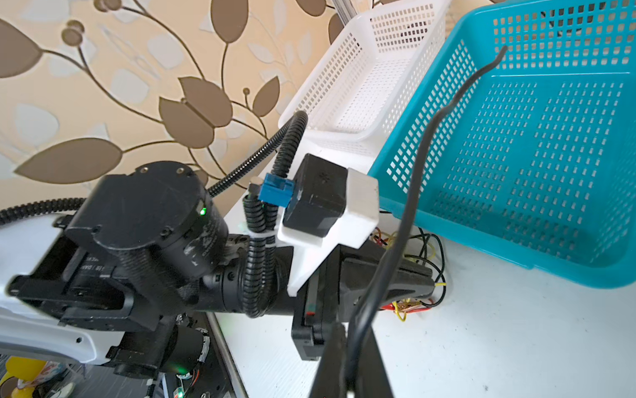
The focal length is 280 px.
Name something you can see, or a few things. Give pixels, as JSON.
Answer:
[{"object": "black cable", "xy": [415, 175]}]

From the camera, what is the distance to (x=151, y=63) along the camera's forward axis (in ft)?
1.966

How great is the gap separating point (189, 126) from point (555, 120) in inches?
27.99

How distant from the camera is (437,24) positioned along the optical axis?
17.29 inches

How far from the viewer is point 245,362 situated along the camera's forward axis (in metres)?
0.468

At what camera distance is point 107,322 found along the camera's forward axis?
22.7 cm

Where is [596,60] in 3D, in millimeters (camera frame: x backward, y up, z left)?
(-329, 178, -382)

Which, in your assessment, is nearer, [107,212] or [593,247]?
[107,212]

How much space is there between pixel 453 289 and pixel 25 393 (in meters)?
0.929

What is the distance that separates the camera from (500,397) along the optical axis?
10.40 inches

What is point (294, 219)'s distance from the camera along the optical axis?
0.148m

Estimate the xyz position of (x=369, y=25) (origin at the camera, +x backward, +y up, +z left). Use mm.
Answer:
(-630, 390, -125)

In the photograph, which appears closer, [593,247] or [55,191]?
[593,247]

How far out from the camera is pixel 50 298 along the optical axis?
215 mm

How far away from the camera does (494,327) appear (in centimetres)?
29.1

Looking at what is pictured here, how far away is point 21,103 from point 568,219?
0.846 meters

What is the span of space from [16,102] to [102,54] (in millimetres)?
149

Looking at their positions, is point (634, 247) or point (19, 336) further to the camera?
point (19, 336)
